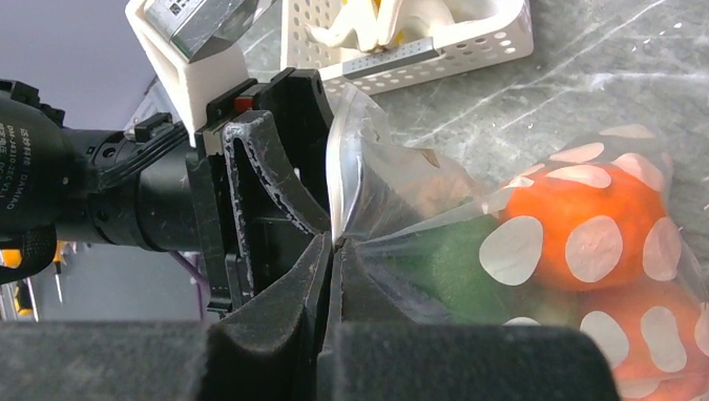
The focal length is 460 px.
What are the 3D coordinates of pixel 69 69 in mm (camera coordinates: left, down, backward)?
(368, -169, -578)

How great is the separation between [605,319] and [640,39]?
229 mm

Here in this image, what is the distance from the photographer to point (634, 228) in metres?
0.220

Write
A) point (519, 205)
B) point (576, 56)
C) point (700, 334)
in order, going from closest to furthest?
point (519, 205), point (700, 334), point (576, 56)

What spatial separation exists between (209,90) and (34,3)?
0.484 metres

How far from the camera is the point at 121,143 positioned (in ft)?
0.671

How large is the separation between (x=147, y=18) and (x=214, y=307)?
0.378 feet

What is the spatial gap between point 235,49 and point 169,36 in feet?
0.134

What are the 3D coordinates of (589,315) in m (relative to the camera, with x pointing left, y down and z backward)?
(-0.111, 0.054, -0.215)

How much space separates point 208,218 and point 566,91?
11.80 inches

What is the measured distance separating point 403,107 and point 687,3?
227mm

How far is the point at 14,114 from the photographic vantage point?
0.545 ft

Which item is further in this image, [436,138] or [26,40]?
[26,40]

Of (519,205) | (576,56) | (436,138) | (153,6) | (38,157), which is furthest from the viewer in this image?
(436,138)

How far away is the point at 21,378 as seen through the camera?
0.101ft

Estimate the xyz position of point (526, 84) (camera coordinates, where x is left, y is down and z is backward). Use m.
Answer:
(-0.142, -0.096, -0.372)

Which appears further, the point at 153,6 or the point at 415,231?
the point at 415,231

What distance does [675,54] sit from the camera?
0.319m

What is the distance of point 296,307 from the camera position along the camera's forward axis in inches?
3.41

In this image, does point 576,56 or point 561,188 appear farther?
point 576,56

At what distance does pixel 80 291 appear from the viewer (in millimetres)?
674

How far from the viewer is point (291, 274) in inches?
4.22

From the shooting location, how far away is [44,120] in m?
0.183
